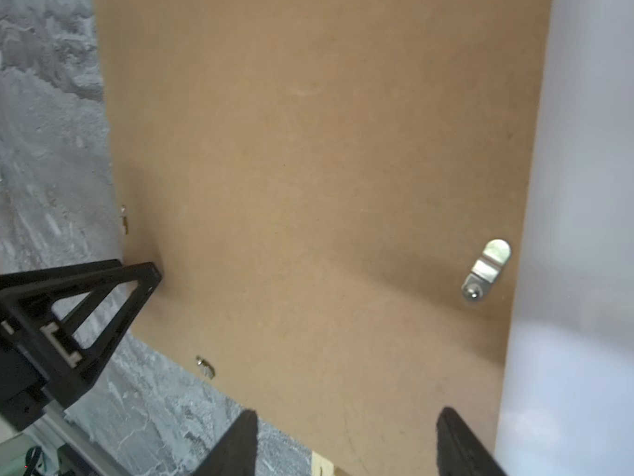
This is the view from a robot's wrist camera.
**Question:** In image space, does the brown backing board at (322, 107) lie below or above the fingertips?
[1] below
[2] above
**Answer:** 2

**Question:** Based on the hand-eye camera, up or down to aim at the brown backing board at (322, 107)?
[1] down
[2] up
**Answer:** 2

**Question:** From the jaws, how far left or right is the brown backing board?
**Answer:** 0.8 cm to the left.

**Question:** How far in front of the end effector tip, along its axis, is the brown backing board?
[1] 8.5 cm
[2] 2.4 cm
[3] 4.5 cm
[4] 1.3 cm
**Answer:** 1

